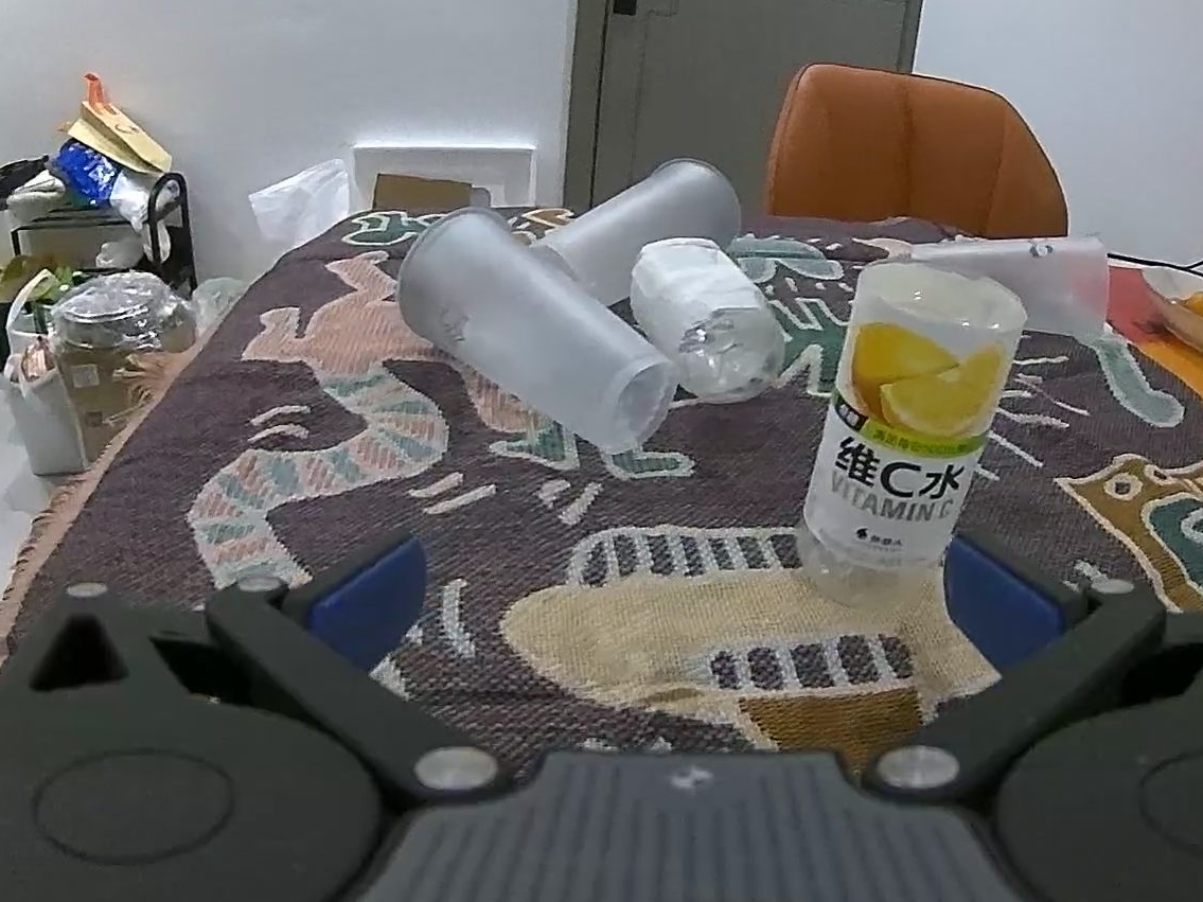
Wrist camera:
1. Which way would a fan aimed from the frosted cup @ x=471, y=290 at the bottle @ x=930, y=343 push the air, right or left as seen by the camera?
right
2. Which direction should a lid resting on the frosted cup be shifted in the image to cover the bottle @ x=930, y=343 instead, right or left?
right
